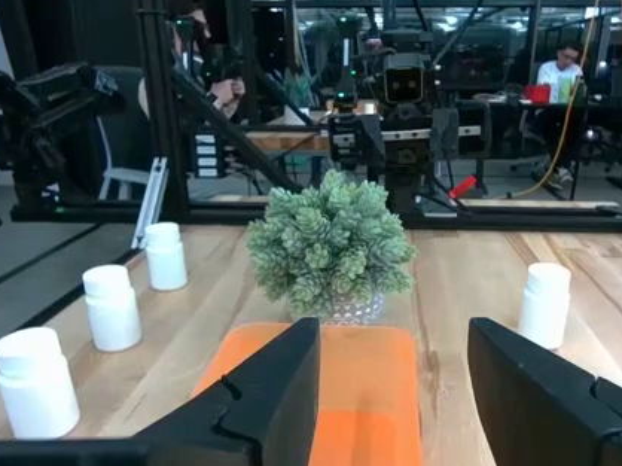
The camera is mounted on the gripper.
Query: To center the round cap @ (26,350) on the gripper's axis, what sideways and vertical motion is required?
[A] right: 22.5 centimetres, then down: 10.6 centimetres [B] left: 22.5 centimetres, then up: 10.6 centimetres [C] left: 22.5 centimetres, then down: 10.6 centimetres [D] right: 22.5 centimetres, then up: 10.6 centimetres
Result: [C] left: 22.5 centimetres, then down: 10.6 centimetres
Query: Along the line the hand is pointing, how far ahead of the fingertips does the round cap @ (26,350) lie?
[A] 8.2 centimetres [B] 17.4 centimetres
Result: [B] 17.4 centimetres
